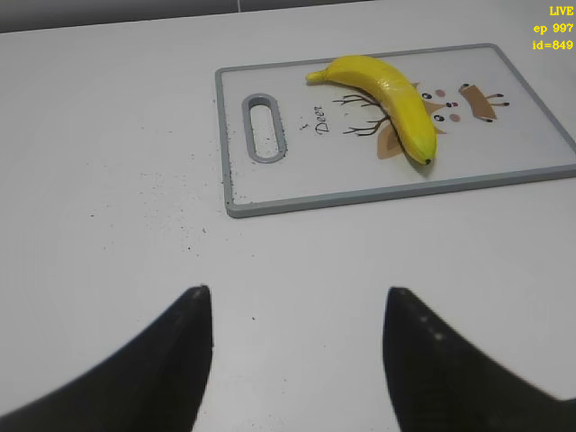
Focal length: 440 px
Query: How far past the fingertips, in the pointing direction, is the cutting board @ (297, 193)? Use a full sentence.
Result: For the fingertips to be even with the cutting board @ (297, 193), the arm must advance 11.7 inches.
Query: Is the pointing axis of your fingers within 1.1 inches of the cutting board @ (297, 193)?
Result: No.
